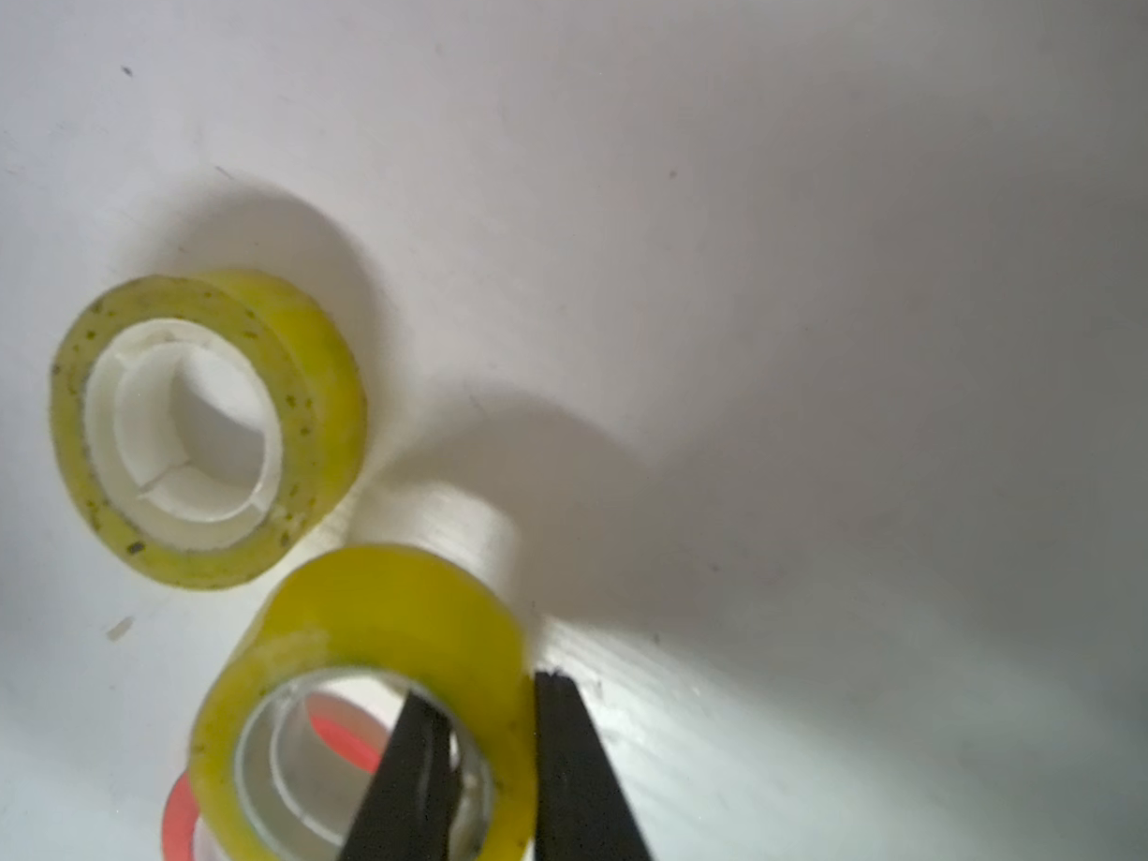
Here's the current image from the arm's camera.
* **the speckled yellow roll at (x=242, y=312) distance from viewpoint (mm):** 92
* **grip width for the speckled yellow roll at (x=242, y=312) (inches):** 2.0
